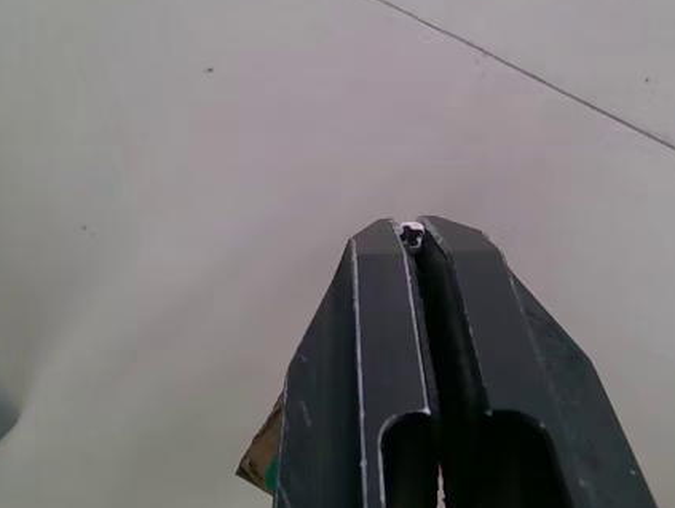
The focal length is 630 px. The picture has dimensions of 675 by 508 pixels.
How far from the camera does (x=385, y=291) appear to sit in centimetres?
7.2

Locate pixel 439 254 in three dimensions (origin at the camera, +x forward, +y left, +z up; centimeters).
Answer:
(7.7, -1.3, 0.0)

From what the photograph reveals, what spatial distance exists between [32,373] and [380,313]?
0.125m

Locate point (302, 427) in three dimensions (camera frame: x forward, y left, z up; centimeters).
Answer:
(6.2, 0.3, -1.7)

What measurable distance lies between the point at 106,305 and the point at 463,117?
12.1cm

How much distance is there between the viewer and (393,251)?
7.9 cm

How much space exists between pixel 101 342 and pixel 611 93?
6.69 inches

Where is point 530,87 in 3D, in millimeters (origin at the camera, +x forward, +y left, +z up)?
(201, -63, 55)

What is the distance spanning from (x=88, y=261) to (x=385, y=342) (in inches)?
5.38

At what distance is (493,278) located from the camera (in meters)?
0.073

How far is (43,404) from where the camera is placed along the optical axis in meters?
0.155

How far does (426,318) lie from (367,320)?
11mm

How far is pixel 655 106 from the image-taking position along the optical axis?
0.628ft

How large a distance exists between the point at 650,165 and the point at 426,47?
0.275 feet

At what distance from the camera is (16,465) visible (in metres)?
0.148

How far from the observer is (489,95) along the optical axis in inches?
7.91

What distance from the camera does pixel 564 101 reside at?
19.6 cm

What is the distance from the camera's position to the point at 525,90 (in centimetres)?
20.0
